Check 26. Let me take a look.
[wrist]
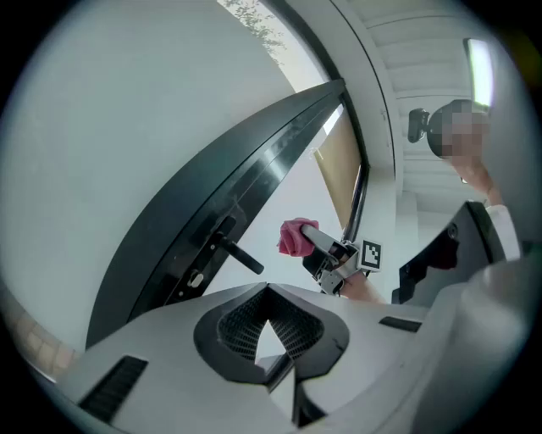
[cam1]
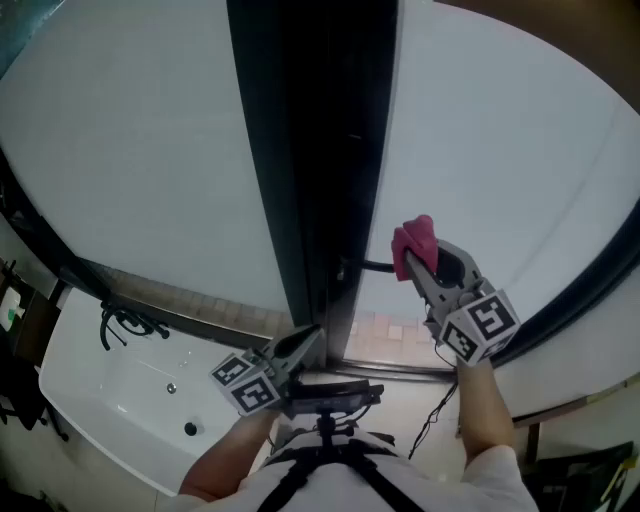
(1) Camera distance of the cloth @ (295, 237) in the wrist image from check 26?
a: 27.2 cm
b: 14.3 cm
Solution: a
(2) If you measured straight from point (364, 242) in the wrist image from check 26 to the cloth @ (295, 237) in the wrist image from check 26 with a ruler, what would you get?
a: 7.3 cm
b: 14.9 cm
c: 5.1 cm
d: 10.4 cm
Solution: b
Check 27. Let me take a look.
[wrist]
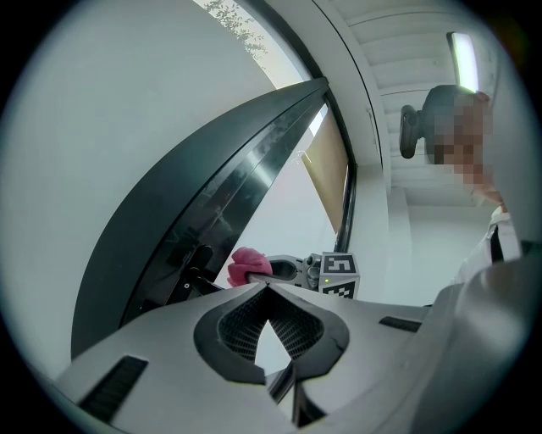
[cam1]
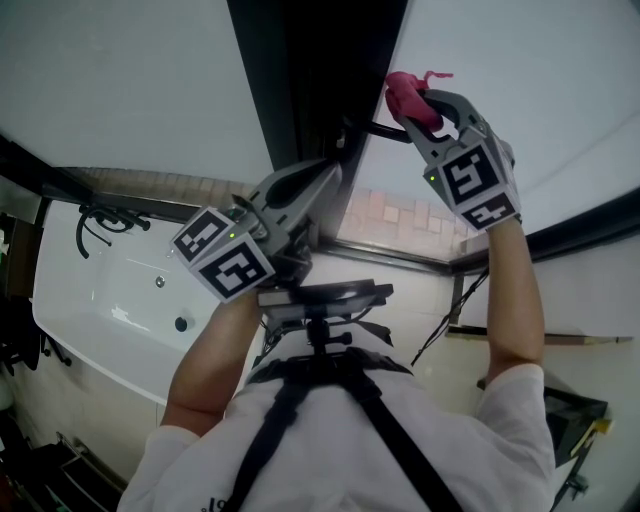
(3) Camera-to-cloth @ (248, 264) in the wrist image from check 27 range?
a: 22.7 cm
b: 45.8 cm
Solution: a
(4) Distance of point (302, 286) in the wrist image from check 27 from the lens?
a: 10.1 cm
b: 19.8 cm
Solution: b
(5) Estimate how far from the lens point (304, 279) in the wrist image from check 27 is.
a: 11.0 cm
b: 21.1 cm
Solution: b
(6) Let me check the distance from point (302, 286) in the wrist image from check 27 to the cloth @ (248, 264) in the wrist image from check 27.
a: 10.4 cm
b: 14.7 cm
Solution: a
